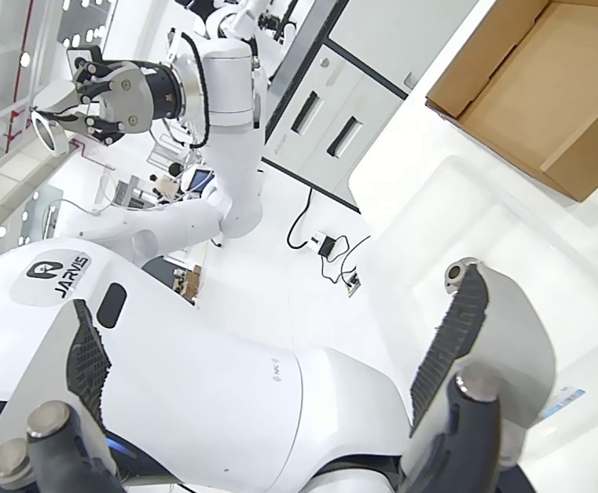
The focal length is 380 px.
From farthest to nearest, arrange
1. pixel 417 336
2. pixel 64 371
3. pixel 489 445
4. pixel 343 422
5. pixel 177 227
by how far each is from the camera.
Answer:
pixel 177 227 → pixel 417 336 → pixel 343 422 → pixel 64 371 → pixel 489 445

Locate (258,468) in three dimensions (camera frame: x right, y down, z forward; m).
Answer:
(-0.052, 0.266, 0.427)

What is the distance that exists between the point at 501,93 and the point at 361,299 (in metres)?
1.315

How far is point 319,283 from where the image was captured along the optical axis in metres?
2.263

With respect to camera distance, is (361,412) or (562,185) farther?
(361,412)

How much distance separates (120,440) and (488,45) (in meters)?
0.725

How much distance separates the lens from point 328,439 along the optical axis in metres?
0.458

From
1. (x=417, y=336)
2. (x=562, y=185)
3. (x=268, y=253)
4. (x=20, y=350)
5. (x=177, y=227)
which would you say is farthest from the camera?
(x=268, y=253)

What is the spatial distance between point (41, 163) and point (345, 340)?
5.901 meters

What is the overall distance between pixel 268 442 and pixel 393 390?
241 millimetres

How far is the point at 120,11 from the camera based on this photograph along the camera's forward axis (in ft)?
19.704

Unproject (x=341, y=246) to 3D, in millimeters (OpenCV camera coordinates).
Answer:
(215, 6, 2215)

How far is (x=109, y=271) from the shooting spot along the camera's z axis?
0.433 metres

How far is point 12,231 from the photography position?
537.8cm

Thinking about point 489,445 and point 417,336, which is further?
point 417,336

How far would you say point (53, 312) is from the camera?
349 mm

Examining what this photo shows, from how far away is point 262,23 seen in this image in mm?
2063

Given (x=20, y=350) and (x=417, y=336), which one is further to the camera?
(x=417, y=336)

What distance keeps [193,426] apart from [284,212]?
294.9cm

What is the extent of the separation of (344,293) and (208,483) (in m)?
1.562

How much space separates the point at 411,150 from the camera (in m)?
0.737

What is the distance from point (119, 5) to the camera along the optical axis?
5.959 metres

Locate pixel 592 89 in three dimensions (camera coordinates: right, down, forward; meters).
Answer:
(0.334, -0.181, 0.442)
